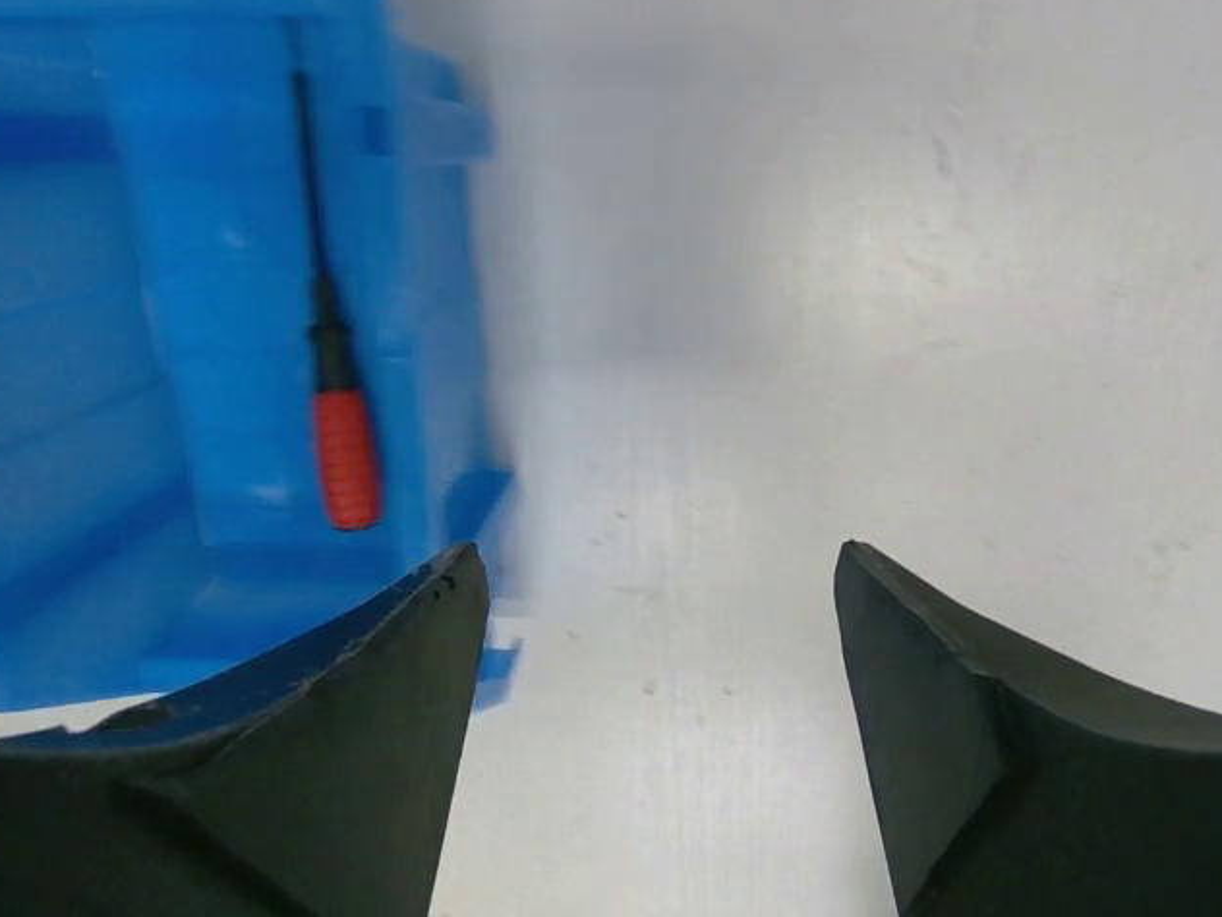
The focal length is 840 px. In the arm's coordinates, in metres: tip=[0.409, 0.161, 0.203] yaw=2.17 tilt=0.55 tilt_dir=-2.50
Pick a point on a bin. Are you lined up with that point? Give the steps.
Bin: at (43, 374)
Spot straight below the gripper: (681, 346)
Gap right in the picture ≈ -0.205 m
Gap up in the picture ≈ 0.005 m, ignoring height (the point only appears below the landing spot because of the viewpoint)
Picture right, in the arm's axes = (cos(yaw), sin(yaw)) = (cos(2.17), sin(2.17)) = (-0.564, 0.826)
Picture up, in the arm's axes = (-sin(yaw), cos(yaw)) = (-0.826, -0.564)
Move = gap right × picture right + gap up × picture up = -0.205 × (-0.564, 0.826) + 0.005 × (-0.826, -0.564) = (0.111, -0.172) m
New position = tip + move = (0.409, 0.161) + (0.111, -0.172) = (0.520, -0.011) m
Length of the move = √(0.111² + (-0.172)²) = 0.205 m
Lined up (within 0.02 m)? 0.205 ≥ 0.02, so no
